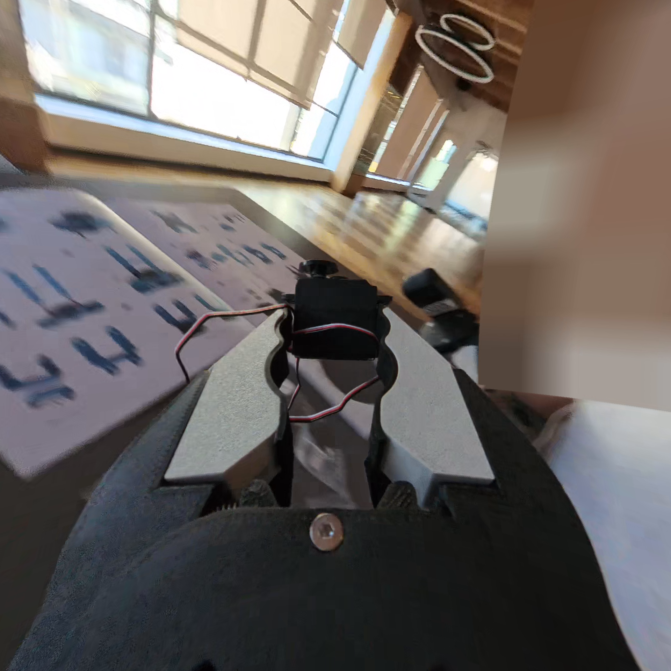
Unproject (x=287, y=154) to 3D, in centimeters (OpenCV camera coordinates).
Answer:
(-84.8, -319.8, 496.8)

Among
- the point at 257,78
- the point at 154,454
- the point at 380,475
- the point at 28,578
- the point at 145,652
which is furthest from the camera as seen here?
the point at 257,78

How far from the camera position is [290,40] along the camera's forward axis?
3652mm

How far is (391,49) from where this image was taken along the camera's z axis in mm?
4661

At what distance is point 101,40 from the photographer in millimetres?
2418

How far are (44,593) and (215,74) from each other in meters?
4.618

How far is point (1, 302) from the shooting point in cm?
21.8

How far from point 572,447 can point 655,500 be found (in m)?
0.100

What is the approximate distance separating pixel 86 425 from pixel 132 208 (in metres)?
0.322

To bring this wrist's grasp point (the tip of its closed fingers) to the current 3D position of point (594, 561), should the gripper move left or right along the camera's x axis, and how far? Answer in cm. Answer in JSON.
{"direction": "right", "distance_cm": 4.7}

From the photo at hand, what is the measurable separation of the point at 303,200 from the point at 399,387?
501.2cm

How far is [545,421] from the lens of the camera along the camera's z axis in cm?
42.5

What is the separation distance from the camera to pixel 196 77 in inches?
123.54

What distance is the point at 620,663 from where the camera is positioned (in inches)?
1.56

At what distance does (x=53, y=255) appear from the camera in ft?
0.867

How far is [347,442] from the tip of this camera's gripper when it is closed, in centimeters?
15.7

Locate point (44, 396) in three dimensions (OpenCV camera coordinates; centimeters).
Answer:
(-19.4, 4.0, 18.7)

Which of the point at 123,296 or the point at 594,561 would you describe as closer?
the point at 594,561

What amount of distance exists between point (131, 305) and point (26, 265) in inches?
3.53

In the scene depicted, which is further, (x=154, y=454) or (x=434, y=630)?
(x=154, y=454)

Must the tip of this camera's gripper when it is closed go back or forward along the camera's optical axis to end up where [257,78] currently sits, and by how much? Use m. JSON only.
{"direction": "forward", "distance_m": 3.501}

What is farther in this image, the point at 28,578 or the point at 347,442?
the point at 347,442

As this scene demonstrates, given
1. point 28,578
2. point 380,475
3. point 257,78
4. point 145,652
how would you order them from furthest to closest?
point 257,78, point 380,475, point 28,578, point 145,652

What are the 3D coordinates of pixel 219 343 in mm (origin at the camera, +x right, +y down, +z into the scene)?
(-111, 8, 270)

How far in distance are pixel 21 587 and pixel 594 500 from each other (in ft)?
1.215

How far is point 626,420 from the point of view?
236 mm

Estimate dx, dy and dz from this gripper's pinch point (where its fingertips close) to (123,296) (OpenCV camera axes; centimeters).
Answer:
(-19.8, -2.2, 11.1)
